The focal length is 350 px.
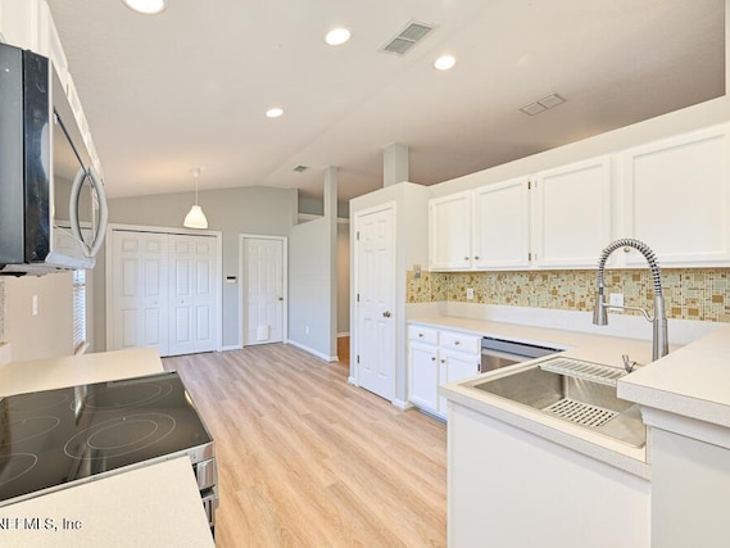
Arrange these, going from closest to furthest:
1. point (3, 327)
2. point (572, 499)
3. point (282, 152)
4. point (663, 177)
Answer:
point (572, 499) < point (3, 327) < point (663, 177) < point (282, 152)

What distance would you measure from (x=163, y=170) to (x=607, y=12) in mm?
4058

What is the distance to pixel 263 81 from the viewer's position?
7.55ft

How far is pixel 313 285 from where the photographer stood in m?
5.44

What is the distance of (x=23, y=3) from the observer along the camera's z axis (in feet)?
2.00

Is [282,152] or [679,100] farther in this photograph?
[282,152]

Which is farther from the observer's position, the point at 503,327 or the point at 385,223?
the point at 385,223

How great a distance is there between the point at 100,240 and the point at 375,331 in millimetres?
2953

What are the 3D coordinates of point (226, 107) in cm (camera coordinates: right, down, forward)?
(-104, -125, 256)

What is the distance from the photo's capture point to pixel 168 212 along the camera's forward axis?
5.17 m

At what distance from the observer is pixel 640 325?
2354 mm

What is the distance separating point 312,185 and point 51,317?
4056 millimetres

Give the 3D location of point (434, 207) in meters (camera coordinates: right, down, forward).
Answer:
(0.67, -0.65, 3.40)

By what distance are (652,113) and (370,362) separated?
3.41m

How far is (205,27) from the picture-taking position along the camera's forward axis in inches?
66.4

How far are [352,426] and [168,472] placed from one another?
234 centimetres

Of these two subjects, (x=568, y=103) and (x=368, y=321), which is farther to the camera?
(x=368, y=321)

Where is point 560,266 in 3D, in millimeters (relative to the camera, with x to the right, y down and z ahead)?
(1374, -55, 2506)

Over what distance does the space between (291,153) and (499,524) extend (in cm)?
395

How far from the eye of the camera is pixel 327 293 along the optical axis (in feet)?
16.8

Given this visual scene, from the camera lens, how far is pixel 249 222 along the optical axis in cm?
581

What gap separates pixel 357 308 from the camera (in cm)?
396

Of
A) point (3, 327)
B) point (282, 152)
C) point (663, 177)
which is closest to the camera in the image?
point (3, 327)
